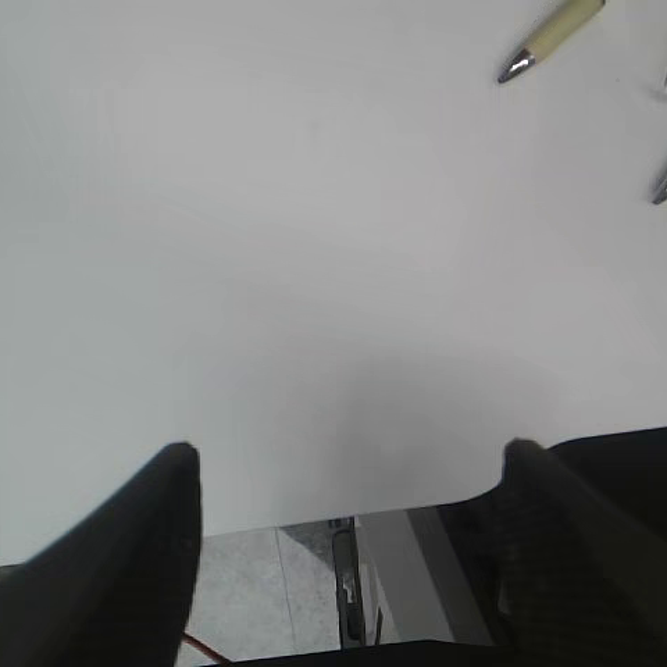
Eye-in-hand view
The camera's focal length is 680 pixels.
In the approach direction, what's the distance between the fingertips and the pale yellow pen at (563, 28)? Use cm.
About 22.8 cm.
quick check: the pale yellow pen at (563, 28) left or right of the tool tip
Confirmed: right.
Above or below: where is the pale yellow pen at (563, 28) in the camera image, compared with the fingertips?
In the camera image, the pale yellow pen at (563, 28) is above the fingertips.
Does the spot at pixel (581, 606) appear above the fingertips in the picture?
No.
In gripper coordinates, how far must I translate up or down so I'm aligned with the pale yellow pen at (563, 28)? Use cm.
The gripper should go 8.1 cm up.
